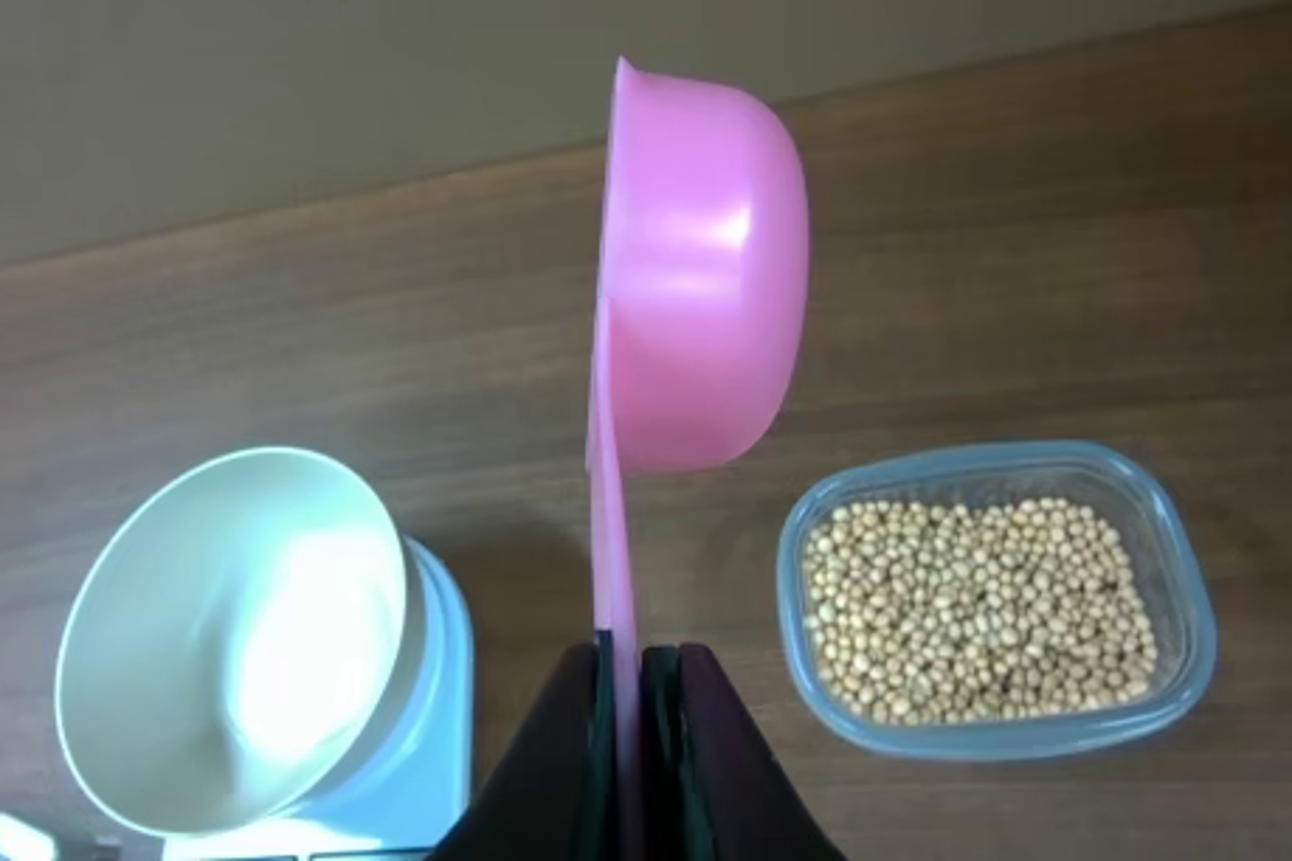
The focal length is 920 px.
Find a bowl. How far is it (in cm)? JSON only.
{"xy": [978, 476], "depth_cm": 39.2}
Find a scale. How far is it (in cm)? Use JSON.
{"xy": [389, 814], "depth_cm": 41.9}
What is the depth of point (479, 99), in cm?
59.2
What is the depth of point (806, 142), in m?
0.59
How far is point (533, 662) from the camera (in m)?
0.46
